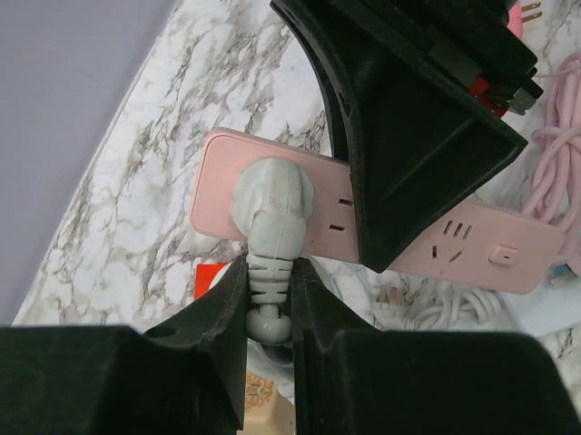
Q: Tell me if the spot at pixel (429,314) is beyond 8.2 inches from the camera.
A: Yes
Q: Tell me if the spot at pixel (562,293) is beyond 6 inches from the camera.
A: Yes
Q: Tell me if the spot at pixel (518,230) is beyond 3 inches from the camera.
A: Yes
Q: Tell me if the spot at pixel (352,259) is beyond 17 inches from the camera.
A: No
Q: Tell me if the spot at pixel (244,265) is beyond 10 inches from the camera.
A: No
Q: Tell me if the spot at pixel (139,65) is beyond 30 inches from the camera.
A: No
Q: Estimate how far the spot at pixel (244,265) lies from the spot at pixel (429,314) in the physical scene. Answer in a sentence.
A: Measured in 3D, the distance from the spot at pixel (429,314) to the spot at pixel (244,265) is 10.3 inches.
